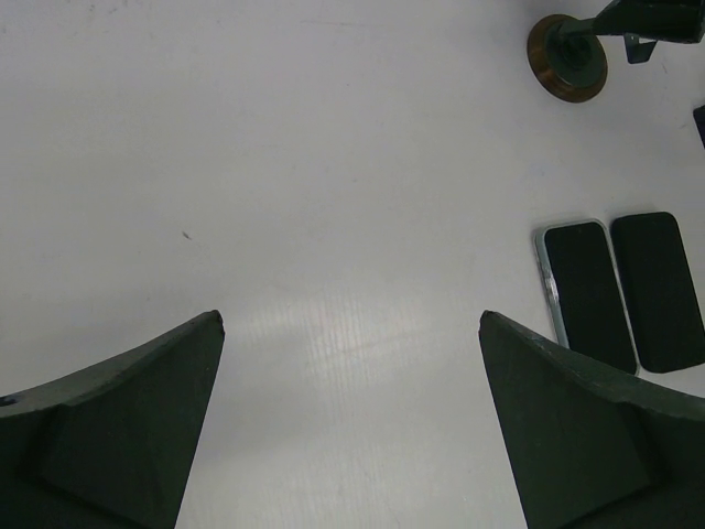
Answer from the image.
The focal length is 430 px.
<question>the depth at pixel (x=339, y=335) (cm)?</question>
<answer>32 cm</answer>
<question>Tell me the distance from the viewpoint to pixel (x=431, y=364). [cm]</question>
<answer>34 cm</answer>
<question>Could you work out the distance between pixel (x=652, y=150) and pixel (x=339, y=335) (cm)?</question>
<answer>39 cm</answer>
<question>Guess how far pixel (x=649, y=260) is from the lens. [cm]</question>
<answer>41 cm</answer>
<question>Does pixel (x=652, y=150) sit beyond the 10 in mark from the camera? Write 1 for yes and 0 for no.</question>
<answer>1</answer>
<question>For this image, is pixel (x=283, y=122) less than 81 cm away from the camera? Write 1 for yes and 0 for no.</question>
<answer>1</answer>
